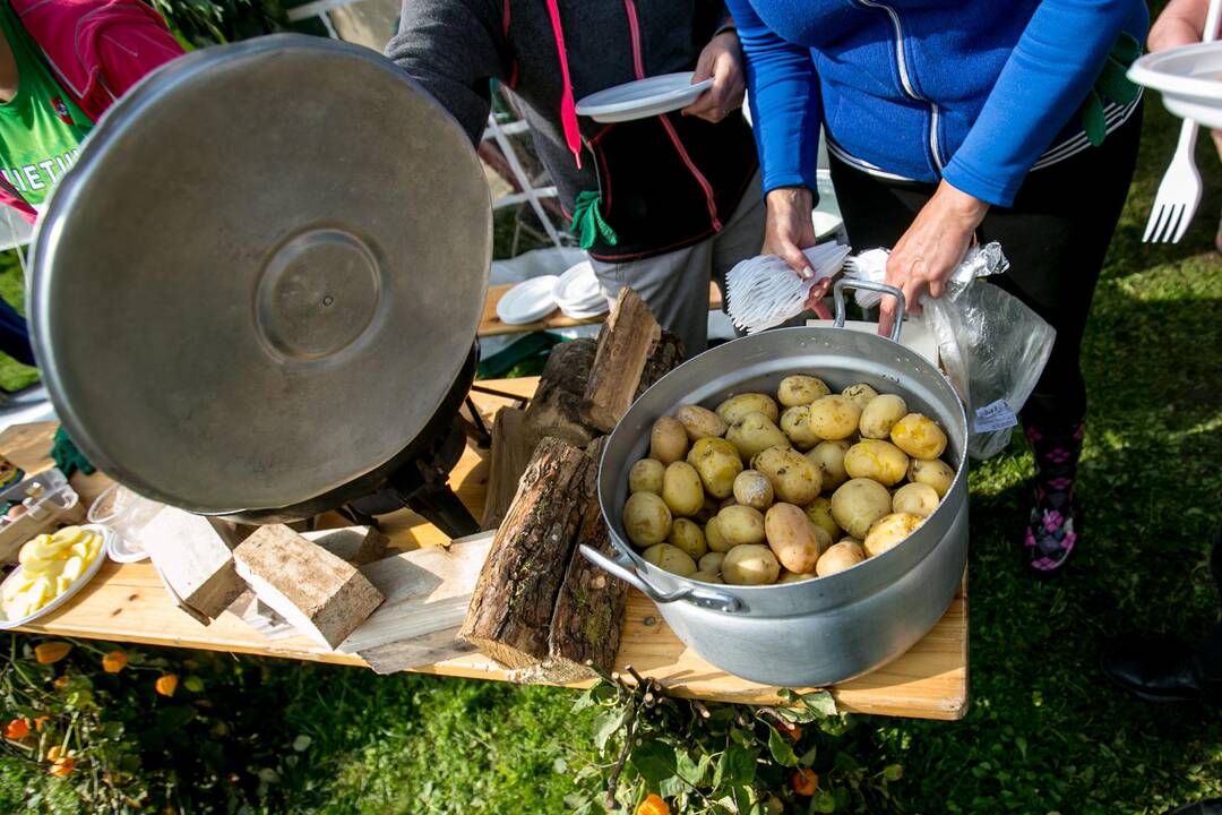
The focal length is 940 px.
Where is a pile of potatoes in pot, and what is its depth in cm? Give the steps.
Pixel: (784, 485)
Edge pixels: (624, 513), (941, 455)
Span in pixels = √((941 - 624)² + (513 - 455)²) = 322 px
Real span ≈ 35.4 cm
Depth = focal length · real span / span in pixels = 940 · 35.4 / 322 = 103.3 cm
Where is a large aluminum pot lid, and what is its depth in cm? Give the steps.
Pixel: (260, 273)
Edge pixels: (113, 474), (407, 78)
Span in pixels = √((407 - 113)² + (474 - 78)²) = 493 px
Real span ≈ 44.6 cm
Depth = focal length · real span / span in pixels = 940 · 44.6 / 493 = 85.0 cm
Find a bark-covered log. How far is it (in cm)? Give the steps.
Pixel: (531, 557)
Edge pixels: (497, 660), (569, 445)
Span in pixels = √((569 - 497)² + (660 - 445)²) = 227 px
Real span ≈ 26.5 cm
Depth = focal length · real span / span in pixels = 940 · 26.5 / 227 = 109.7 cm
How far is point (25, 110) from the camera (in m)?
1.436
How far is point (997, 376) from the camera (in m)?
1.227
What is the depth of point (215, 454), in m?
0.877
